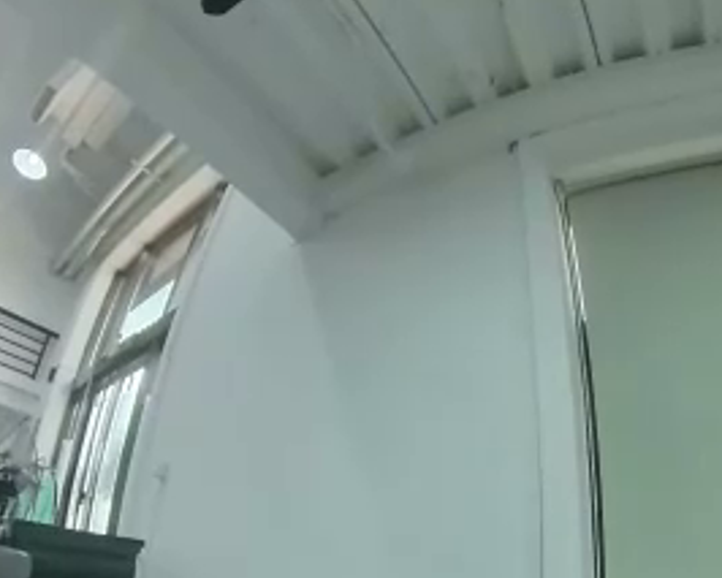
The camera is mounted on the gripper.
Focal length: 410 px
How far does pixel (x=381, y=378) lie from the point of view of this shot? A rough figure will do. Tell me briefly.
The scene depth at pixel (x=381, y=378) is 1.4 meters.
What's the distance to pixel (x=161, y=177) from the camera position? A rough figure will do. Use a full sentence.
In this image, the depth of pixel (x=161, y=177) is roughly 4.8 meters.
What's the camera's distance to pixel (x=511, y=234)? A rough figure will do. Tell me briefly.
Measured from the camera, pixel (x=511, y=234) is 1.4 meters away.
Determine whether pixel (x=462, y=533) is positioned farther from the camera than pixel (x=120, y=180).
no
Which one is closer up, pixel (x=335, y=478) or pixel (x=549, y=381)? Use a full sentence.
Out of pixel (x=335, y=478) and pixel (x=549, y=381), closest to the camera is pixel (x=549, y=381).
